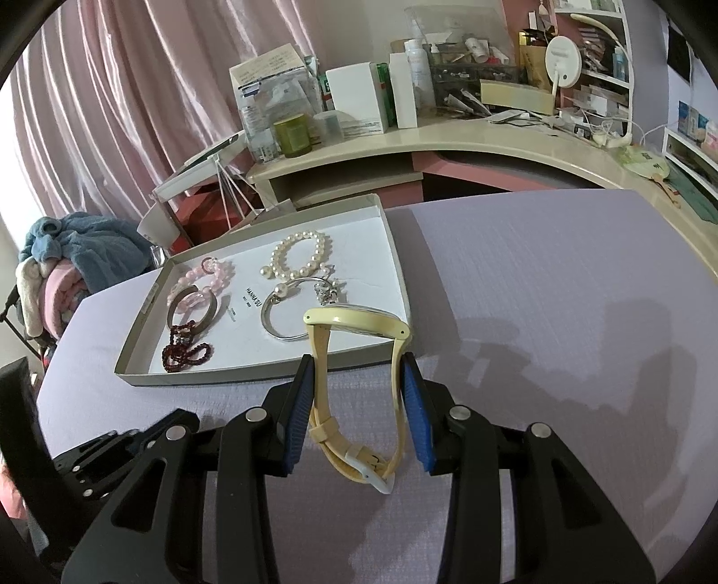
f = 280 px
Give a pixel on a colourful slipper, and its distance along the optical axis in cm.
This image doesn't seem to have a colourful slipper in it.

does point (349, 397) sit closer to the lens than point (216, 115) does
Write 1 for yes and 0 for no.
1

What depth does the camera see point (544, 148) at? Tell me briefly.
Approximately 40.9 cm.

